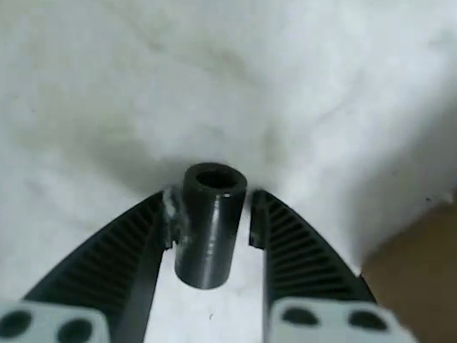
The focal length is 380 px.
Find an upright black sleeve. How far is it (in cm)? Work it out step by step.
Position in the image: (210, 227)
Endpoints: (193, 286), (218, 164)
Apparent size = sqrt((218 - 193)^2 + (286 - 164)^2) = 125 px
Actual size: about 4.0 cm
Depth = focal length * actual size / apparent size = 380 * 4.0 / 125 = 12.2 cm
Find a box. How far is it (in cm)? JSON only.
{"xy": [430, 283], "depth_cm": 11.4}
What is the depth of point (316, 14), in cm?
10.7
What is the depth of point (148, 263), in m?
0.10
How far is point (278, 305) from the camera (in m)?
0.08
